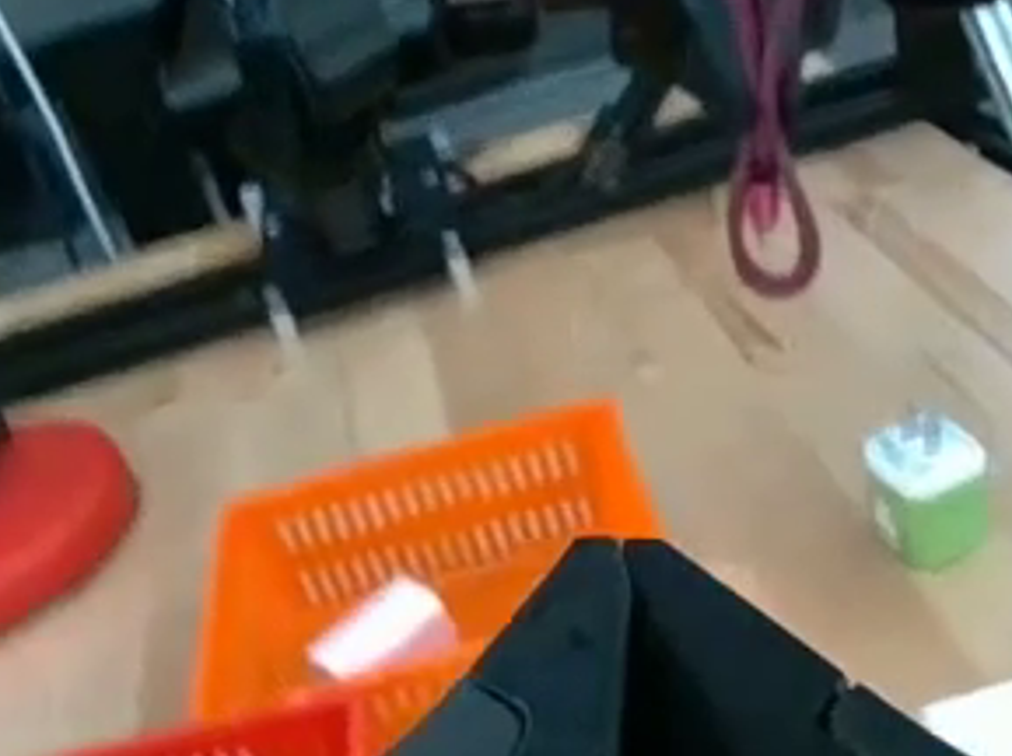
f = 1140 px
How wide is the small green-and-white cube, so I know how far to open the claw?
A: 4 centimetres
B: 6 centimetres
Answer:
A
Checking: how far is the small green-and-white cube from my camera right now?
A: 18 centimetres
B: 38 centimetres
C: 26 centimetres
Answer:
B
